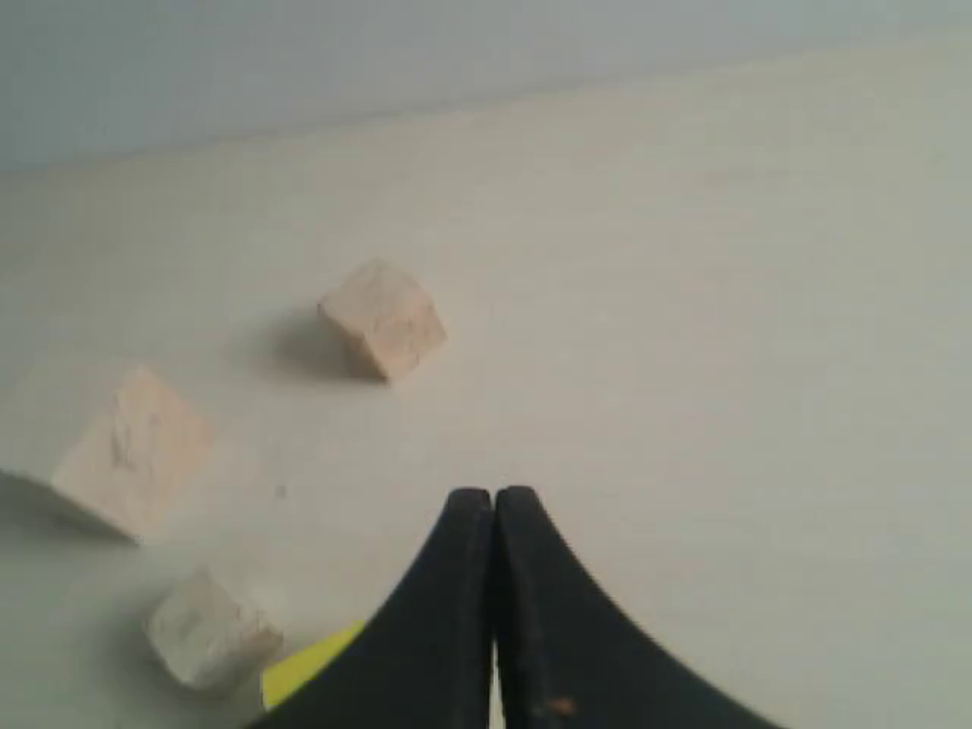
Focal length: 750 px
what is distance of the smaller greyish cube seen at (210, 626) to the camera It's 338 mm away.
Would a 100 mm slot accommodate the smaller greyish cube seen at (210, 626) widthwise? (Y/N) Y.
Tell me the distance from the camera to the small wooden cube seen at (383, 316). The camera is 423 mm from the small wooden cube seen at (383, 316).
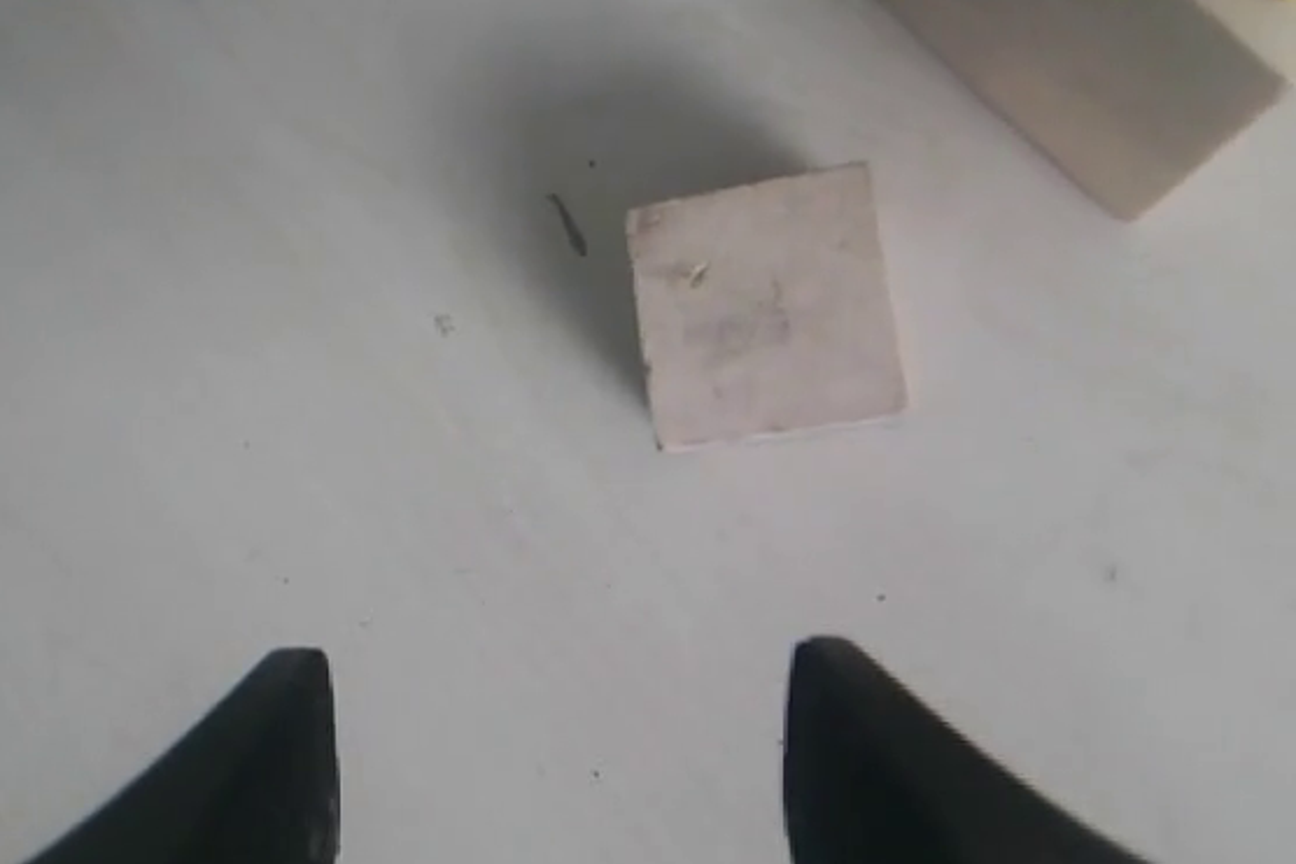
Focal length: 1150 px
what is distance of the smallest cube to the camera It's 179 mm away.
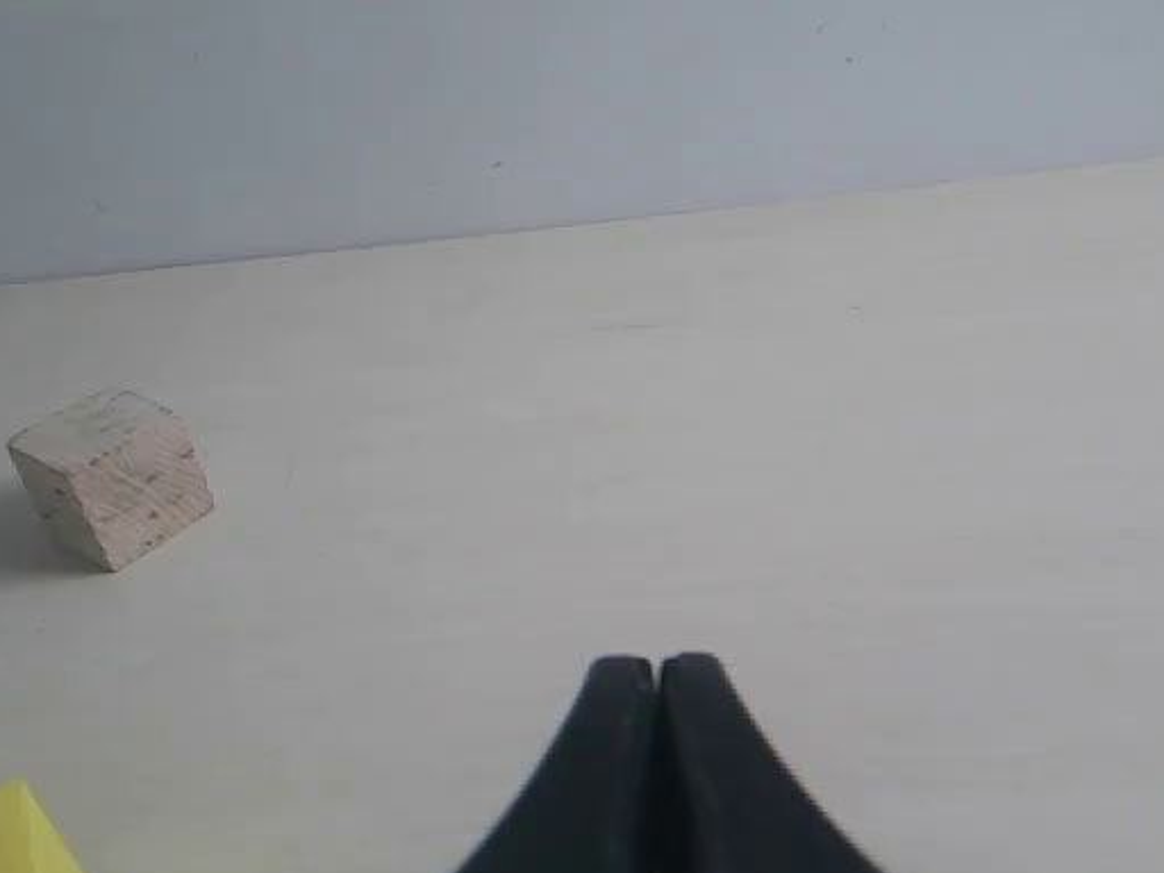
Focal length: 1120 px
what is distance of the small wooden cube to the camera It's 438 mm away.
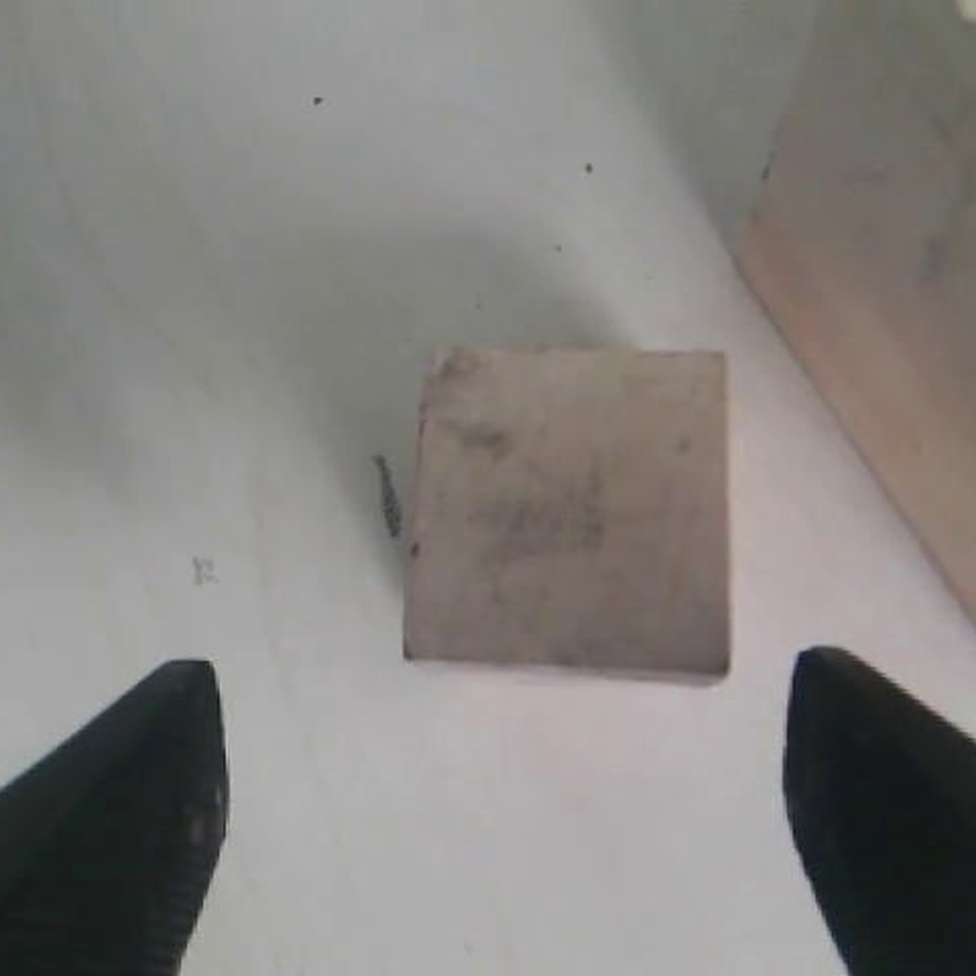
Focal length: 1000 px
what is distance of the cube to the camera It's 121 mm away.
